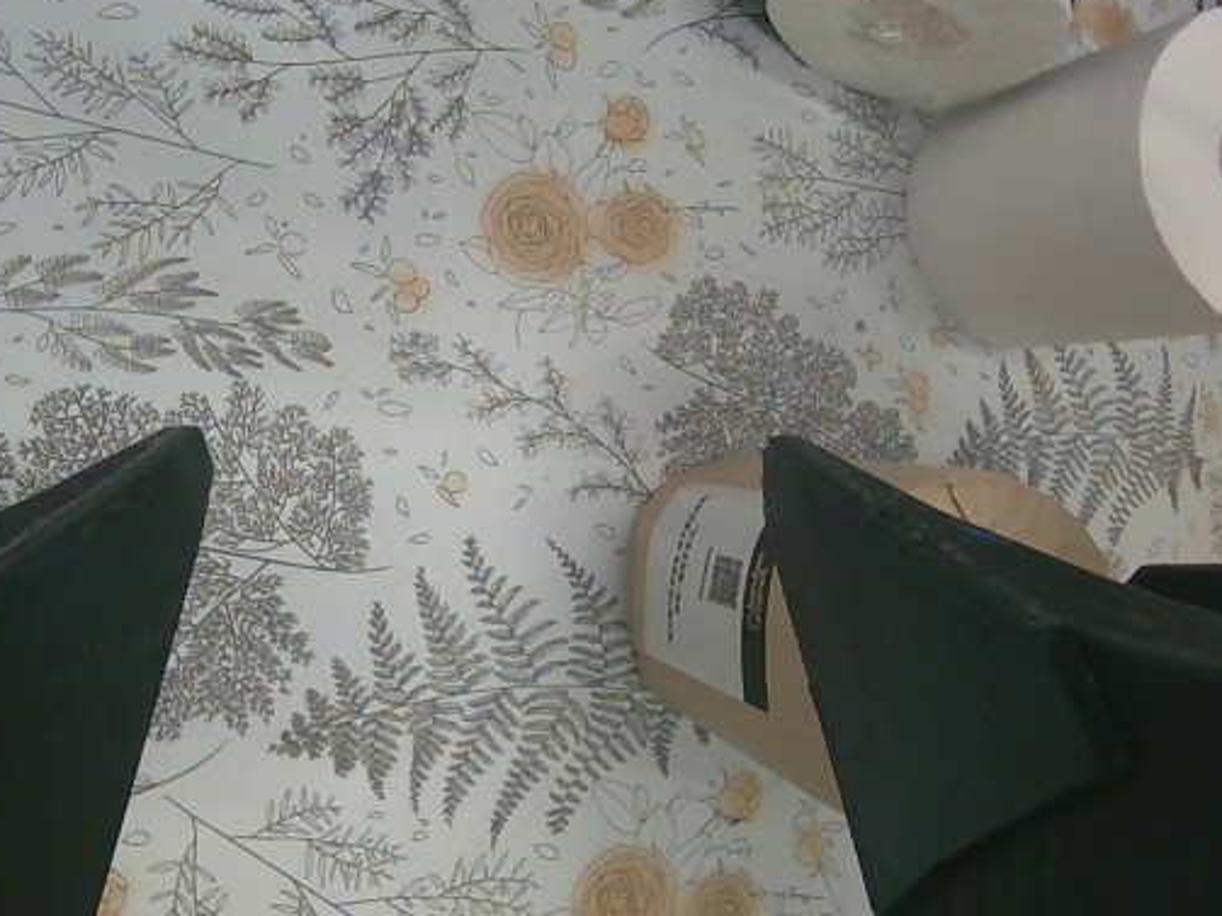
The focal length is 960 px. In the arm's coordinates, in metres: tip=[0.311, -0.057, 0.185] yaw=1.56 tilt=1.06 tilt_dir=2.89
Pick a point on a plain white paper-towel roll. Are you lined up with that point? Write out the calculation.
Plain white paper-towel roll: at (1101, 200)
Going straight down, the gripper lands at: (289, 463)
Gap right in the picture ≈ 0.249 m
Gap up in the picture ≈ 0.087 m
Picture right, in the arm's axes = (cos(yaw), sin(yaw)) = (cos(1.56), sin(1.56)) = (0.011, 1.000)
Picture up, in the arm's axes = (-sin(yaw), cos(yaw)) = (-1.000, 0.011)
Move = gap right * picture right + gap up * picture up = 0.249 * (0.011, 1.000) + 0.087 * (-1.000, 0.011) = (-0.084, 0.250) m
Target = tip + move = (0.311, -0.057) + (-0.084, 0.250) = (0.227, 0.193) m
Distance to move = sqrt((-0.084)^2 + 0.250^2) = 0.264 m
Lined up (within 0.02 m)? 0.264 >= 0.02, so no
